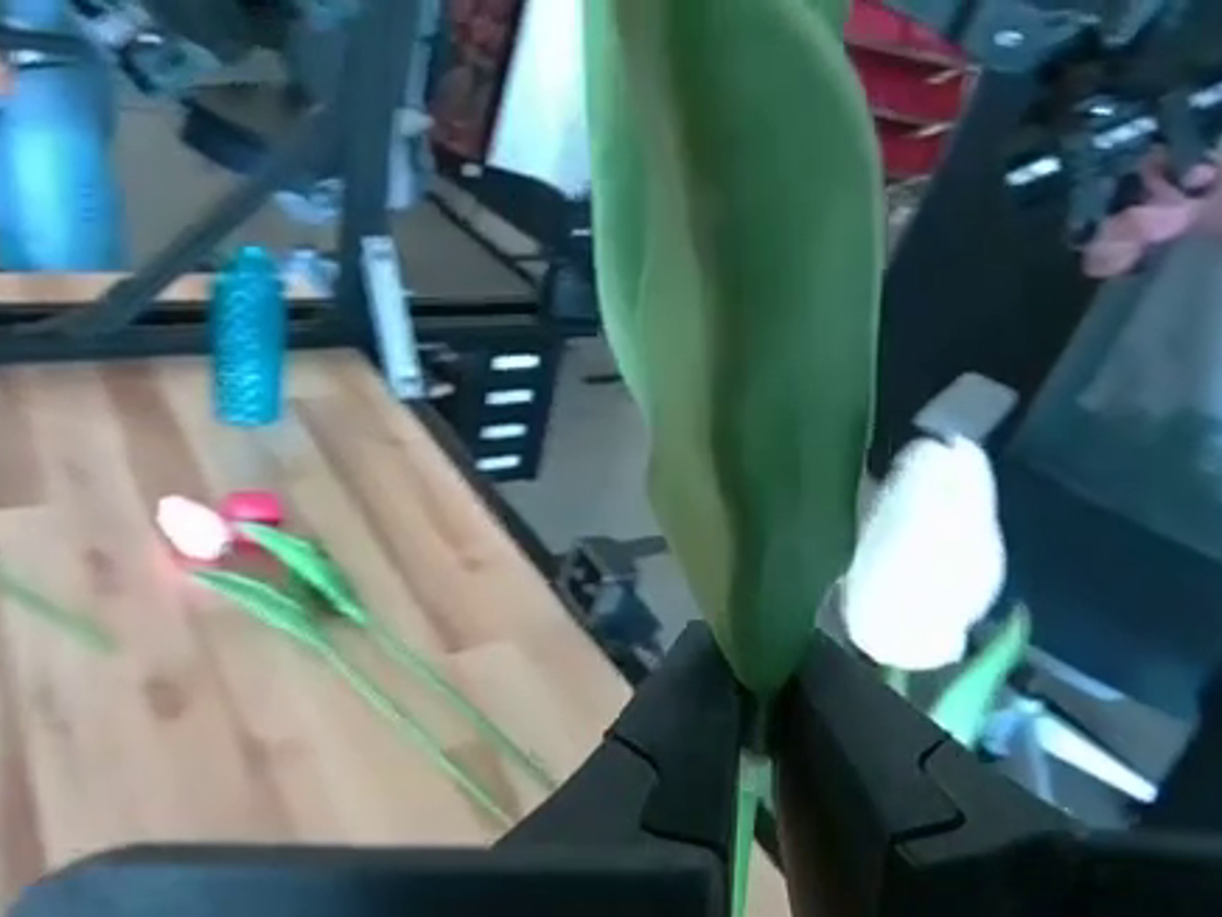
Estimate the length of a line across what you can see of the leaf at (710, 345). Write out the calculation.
Real span ~ 2.6 cm
Opposite edges: (618, 350), (873, 339)
Apparent span = sqrt((873 - 618)**2 + (350 - 339)**2) = 255 px
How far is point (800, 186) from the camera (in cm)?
7.9
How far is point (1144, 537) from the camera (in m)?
1.651
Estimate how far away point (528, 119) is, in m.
3.004
